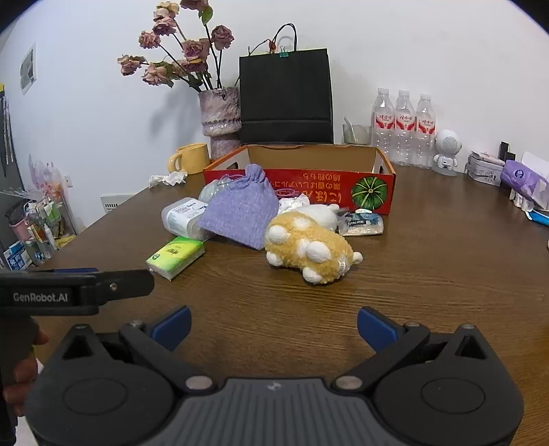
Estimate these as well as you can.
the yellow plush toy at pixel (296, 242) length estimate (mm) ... 98
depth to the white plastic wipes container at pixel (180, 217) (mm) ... 351
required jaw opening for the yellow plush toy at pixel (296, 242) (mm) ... 51
